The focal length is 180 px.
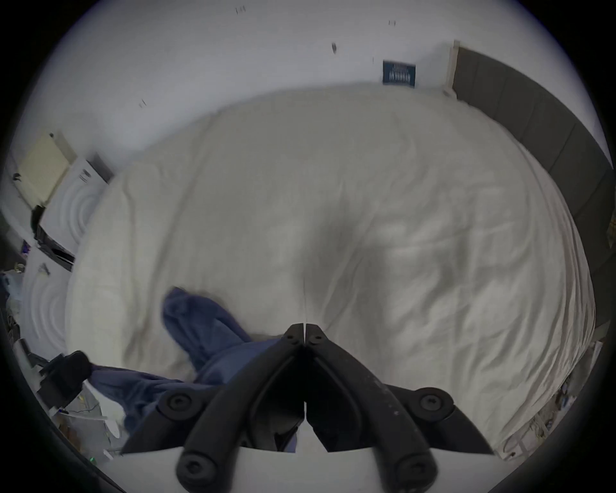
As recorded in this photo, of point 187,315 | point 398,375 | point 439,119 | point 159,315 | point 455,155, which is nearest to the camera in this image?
point 398,375

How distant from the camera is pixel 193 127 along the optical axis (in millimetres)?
557

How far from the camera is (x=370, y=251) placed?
0.704 ft

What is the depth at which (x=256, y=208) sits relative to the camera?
0.882ft

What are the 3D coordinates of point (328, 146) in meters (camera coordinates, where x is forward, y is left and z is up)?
(0.317, -0.038, 0.195)

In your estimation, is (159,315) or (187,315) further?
(159,315)

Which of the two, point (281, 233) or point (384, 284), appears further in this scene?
point (281, 233)

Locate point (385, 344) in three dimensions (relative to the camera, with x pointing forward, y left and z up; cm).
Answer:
(16.9, -8.4, -10.5)

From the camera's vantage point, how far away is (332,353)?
0.242ft

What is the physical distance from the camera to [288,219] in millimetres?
252

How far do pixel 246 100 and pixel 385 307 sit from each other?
88.8 centimetres

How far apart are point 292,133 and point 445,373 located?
0.503 meters

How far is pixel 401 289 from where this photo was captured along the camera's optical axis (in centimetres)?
18.9

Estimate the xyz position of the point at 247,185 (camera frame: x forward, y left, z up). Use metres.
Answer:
(0.297, 0.107, 0.108)

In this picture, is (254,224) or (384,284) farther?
(254,224)

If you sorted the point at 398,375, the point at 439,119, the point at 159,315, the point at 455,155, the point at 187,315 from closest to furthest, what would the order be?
the point at 398,375, the point at 187,315, the point at 159,315, the point at 455,155, the point at 439,119

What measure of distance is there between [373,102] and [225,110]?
0.587 m

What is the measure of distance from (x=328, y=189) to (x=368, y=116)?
294mm

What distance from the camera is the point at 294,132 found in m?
0.364

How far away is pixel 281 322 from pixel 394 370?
139 mm

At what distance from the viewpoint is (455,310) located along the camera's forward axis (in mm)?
165

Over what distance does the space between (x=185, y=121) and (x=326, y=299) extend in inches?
42.54

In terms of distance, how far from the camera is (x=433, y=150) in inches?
11.06
